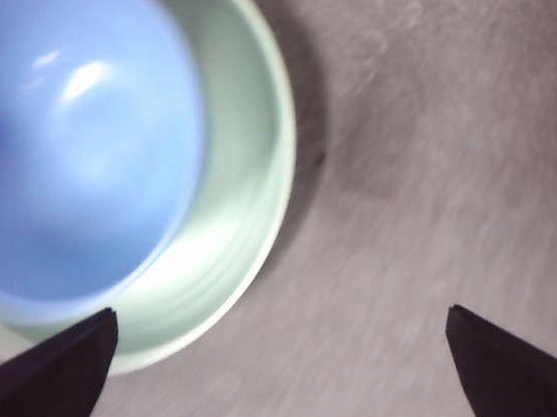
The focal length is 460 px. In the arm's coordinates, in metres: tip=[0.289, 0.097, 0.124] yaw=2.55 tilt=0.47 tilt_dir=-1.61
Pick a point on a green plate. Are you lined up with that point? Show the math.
Green plate: pixel (206, 269)
Where the gripper would land: (335, 279)
Error right in the picture ≈ -0.061 m
Error up in the picture ≈ 0.003 m
Picture right, in the arm's axes = (cos(yaw), sin(yaw)) = (cos(2.55), sin(2.55)) = (-0.830, 0.558)
Picture up, in the arm's axes = (-sin(yaw), cos(yaw)) = (-0.558, -0.830)
Move = error right * picture right + error up * picture up = -0.061 * (-0.830, 0.558) + 0.003 * (-0.558, -0.830) = (0.049, -0.037) m
New position = tip + move = (0.289, 0.097) + (0.049, -0.037) = (0.338, 0.060) m
Length of the move = sqrt(0.049^2 + (-0.037)^2) = 0.061 m
Lined up (within 0.02 m)? 0.061 >= 0.02, so no
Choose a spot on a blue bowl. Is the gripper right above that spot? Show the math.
Blue bowl: pixel (77, 124)
Where the gripper would land: (335, 279)
Error right in the picture ≈ -0.133 m
Error up in the picture ≈ 0.077 m
Picture right, in the arm's axes = (cos(yaw), sin(yaw)) = (cos(2.55), sin(2.55)) = (-0.830, 0.558)
Picture up, in the arm's axes = (-sin(yaw), cos(yaw)) = (-0.558, -0.830)
Move = error right * picture right + error up * picture up = -0.133 * (-0.830, 0.558) + 0.077 * (-0.558, -0.830) = (0.067, -0.138) m
New position = tip + move = (0.289, 0.097) + (0.067, -0.138) = (0.356, -0.041) m
Length of the move = sqrt(0.067^2 + (-0.138)^2) = 0.153 m
Lined up (within 0.02 m)? 0.153 >= 0.02, so no
